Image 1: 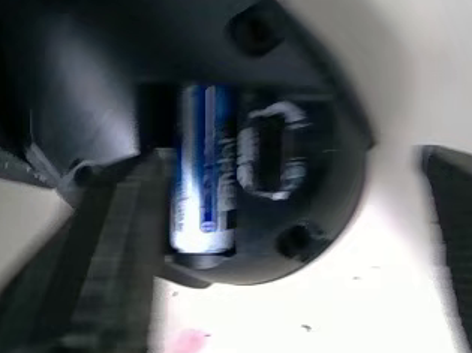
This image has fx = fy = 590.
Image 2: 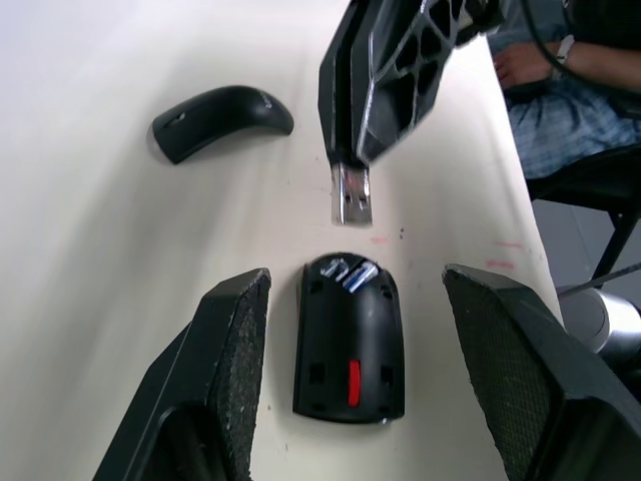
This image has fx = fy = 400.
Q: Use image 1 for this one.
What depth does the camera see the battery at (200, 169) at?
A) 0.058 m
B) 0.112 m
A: B) 0.112 m
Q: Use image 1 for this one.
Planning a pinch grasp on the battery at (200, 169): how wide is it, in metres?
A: 0.012 m.
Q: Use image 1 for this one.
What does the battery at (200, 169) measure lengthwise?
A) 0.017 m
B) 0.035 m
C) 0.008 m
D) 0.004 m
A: B) 0.035 m
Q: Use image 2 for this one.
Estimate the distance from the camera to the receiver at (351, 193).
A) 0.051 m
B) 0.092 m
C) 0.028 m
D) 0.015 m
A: B) 0.092 m
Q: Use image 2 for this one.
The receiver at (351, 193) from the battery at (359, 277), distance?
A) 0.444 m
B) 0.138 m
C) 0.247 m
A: B) 0.138 m
